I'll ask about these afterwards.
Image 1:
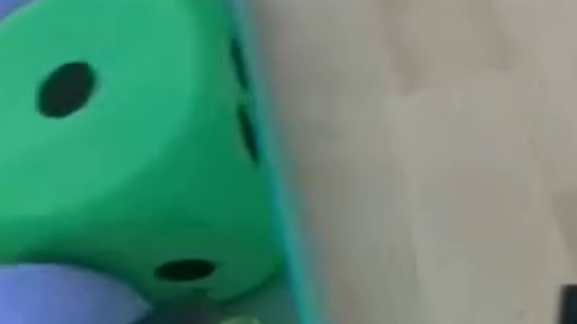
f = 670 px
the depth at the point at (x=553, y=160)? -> 20.5 centimeters
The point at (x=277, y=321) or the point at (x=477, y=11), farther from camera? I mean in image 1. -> the point at (x=477, y=11)
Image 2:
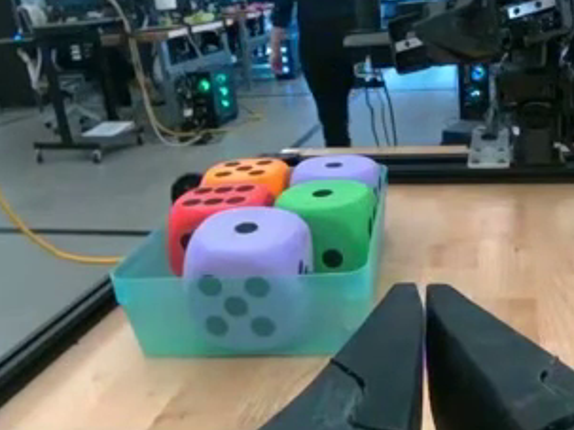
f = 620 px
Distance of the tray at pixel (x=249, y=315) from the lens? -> 41.4 centimeters
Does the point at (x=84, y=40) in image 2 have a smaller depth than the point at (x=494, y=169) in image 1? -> no
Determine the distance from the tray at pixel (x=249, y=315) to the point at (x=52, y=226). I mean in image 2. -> 299.7 centimeters
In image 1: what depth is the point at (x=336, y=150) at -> 22.9 centimeters
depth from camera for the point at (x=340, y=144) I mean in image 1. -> 23.0 centimeters
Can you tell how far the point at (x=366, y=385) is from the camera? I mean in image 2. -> 6.9 centimeters
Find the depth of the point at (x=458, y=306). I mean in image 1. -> 19.3 centimeters
